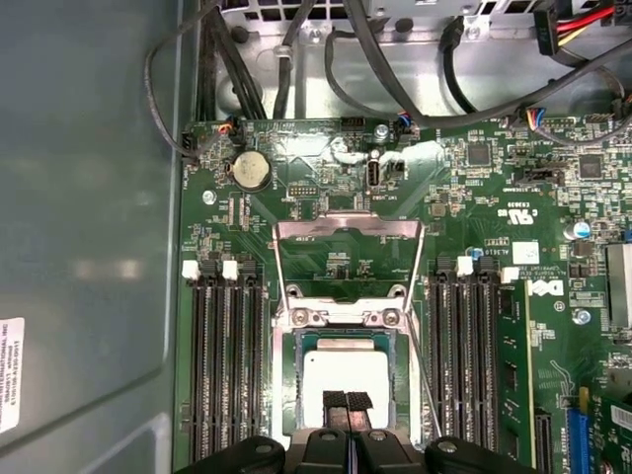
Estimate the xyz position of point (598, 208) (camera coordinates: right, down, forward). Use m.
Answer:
(0.149, -0.018, 0.203)

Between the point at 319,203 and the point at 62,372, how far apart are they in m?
0.14

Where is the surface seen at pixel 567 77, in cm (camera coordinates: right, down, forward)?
(12.5, -8.2, 19.2)

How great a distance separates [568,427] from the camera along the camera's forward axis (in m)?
0.19

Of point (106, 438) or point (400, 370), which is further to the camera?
point (400, 370)

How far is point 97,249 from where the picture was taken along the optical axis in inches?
5.69

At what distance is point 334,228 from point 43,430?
0.385 ft

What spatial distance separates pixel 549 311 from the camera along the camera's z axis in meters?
0.20

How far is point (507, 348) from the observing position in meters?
0.18

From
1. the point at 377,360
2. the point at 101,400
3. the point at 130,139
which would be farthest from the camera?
the point at 377,360

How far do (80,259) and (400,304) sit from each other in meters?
0.14

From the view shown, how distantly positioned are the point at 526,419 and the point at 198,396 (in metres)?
0.16

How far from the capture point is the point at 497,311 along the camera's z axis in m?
0.19

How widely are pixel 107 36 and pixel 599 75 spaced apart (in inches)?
9.77

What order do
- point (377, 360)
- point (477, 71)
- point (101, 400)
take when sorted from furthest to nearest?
point (477, 71) > point (377, 360) > point (101, 400)

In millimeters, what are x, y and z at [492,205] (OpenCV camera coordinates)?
(94, -19, 206)

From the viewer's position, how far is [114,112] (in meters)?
0.15

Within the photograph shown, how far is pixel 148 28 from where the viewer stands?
183 millimetres

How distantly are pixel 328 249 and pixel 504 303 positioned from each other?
0.298 ft

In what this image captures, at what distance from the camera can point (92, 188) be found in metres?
0.14

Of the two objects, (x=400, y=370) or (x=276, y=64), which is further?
(x=276, y=64)

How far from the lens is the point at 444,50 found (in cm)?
22.4

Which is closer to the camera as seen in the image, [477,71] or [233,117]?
[233,117]
